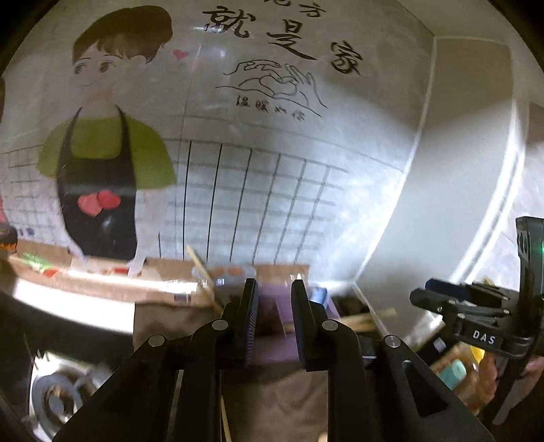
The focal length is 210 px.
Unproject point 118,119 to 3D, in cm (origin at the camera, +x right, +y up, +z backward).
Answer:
(-20.1, 14.3, -18.8)

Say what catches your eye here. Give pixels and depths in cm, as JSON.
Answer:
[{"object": "purple box", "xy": [272, 303], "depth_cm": 32.2}]

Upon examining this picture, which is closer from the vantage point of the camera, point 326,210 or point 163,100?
point 163,100

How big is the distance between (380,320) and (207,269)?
0.375 metres

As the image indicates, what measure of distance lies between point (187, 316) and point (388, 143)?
0.477 metres

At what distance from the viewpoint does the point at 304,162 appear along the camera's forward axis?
29.3 centimetres

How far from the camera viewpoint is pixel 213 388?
4.7cm

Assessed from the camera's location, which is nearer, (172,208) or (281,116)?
(281,116)

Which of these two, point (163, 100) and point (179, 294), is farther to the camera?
point (179, 294)

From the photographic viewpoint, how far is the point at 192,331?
1.043 feet

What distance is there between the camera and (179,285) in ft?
1.142

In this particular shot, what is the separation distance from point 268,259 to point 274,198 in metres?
0.120

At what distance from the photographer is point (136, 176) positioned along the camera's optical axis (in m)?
0.237

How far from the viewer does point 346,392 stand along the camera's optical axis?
4.4 centimetres

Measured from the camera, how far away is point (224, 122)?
23.5 centimetres

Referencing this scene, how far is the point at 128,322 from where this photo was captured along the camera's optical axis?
292 mm

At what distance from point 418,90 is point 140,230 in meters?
0.549

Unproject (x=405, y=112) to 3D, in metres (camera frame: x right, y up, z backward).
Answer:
(0.240, 0.213, -0.278)
